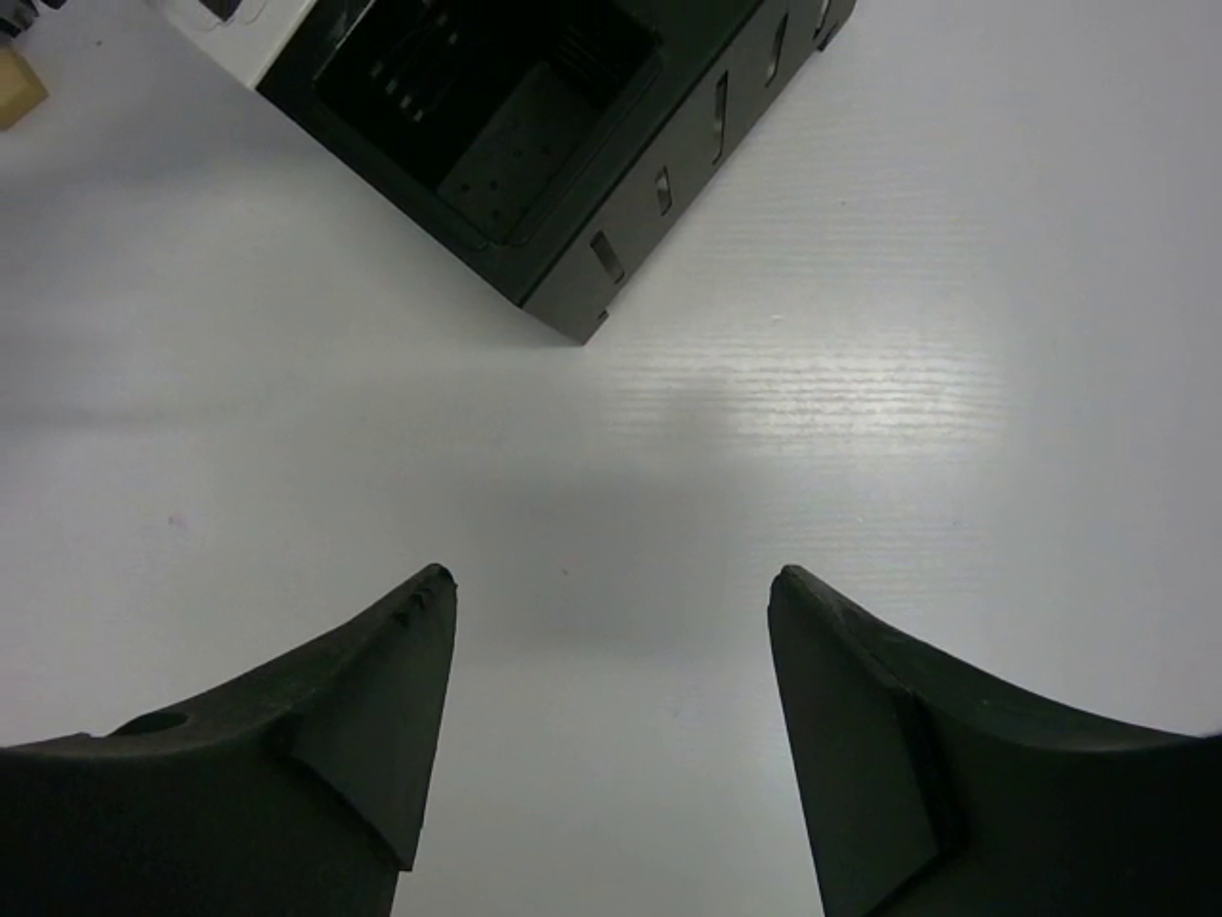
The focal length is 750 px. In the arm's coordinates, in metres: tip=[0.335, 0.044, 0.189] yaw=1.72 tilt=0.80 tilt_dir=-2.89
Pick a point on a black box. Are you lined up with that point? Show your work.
Black box: pixel (545, 132)
Going straight down, the gripper lands at: (660, 494)
Gap right in the picture ≈ -0.047 m
Gap up in the picture ≈ 0.159 m
Picture right, in the arm's axes = (cos(yaw), sin(yaw)) = (cos(1.72), sin(1.72)) = (-0.149, 0.989)
Picture up, in the arm's axes = (-sin(yaw), cos(yaw)) = (-0.989, -0.149)
Move = gap right × picture right + gap up × picture up = -0.047 × (-0.149, 0.989) + 0.159 × (-0.989, -0.149) = (-0.150, -0.070) m
Target = tip + move = (0.335, 0.044) + (-0.150, -0.070) = (0.185, -0.026) m
Distance to move = √((-0.150)² + (-0.070)²) = 0.166 m
Lined up (within 0.02 m)? 0.166 ≥ 0.02, so no
